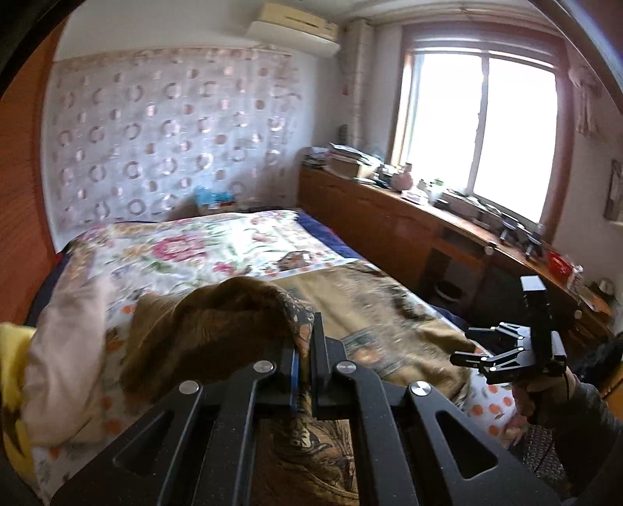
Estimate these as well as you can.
Does the spot at x=321, y=138 fall at a range of less than 6 ft from the camera?
No.
Who's closer to the camera, the spot at x=265, y=144 or the spot at x=451, y=113?
The spot at x=451, y=113.
Camera distance of the spot at x=366, y=314?
Approx. 1.2 ft.
From the camera, how far is the spot at x=490, y=204?
Approx. 4.4 ft.
Can you tell if the spot at x=438, y=411 is closer to the camera than the spot at x=204, y=86?
Yes.
What's the 3D distance the spot at x=366, y=314 to the spot at x=451, y=113?
Approx. 6.5 ft.
